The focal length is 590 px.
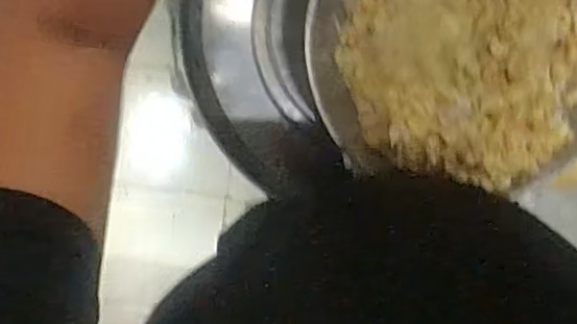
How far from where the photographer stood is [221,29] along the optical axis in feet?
2.17

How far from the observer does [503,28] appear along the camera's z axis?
0.57 m

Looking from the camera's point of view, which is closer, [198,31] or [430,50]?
[430,50]

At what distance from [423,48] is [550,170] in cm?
19.3

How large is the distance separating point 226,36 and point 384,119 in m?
0.20

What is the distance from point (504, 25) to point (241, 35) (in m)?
0.29

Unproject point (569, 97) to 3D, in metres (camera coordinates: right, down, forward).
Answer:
(0.309, -0.071, 0.621)

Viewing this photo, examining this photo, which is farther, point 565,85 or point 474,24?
point 565,85

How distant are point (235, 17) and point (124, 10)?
0.33 m

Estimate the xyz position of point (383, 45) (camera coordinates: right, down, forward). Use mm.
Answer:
(95, -118, 580)

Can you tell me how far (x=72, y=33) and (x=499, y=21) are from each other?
0.41m

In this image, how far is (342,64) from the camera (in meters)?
0.61

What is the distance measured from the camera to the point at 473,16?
0.56 metres

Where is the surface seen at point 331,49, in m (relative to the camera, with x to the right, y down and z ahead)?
(0.044, -0.117, 0.603)

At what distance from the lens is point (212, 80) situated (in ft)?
2.19

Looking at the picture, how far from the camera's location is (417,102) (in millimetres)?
571

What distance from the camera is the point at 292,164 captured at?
66.5cm

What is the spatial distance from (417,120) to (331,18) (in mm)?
135

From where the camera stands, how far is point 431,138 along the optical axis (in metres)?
0.58

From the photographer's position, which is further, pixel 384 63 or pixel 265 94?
pixel 265 94

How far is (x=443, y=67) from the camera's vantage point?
22.47 inches
